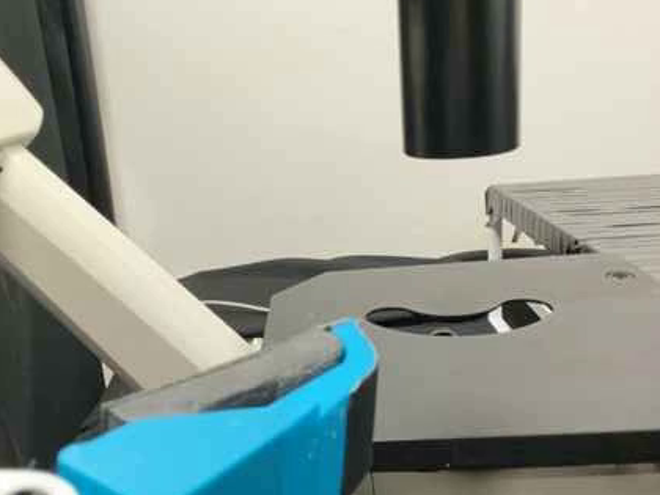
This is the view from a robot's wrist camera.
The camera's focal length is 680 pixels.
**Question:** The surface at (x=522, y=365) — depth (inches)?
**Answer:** 10.6 inches

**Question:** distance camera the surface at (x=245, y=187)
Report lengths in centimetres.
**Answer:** 98.0 centimetres

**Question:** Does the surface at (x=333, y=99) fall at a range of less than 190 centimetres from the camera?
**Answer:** yes

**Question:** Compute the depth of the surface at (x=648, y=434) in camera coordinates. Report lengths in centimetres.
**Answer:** 22.1 centimetres

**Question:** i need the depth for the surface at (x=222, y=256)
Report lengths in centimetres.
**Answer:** 101.0 centimetres

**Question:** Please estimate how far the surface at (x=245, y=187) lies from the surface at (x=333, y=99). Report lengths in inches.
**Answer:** 6.9 inches

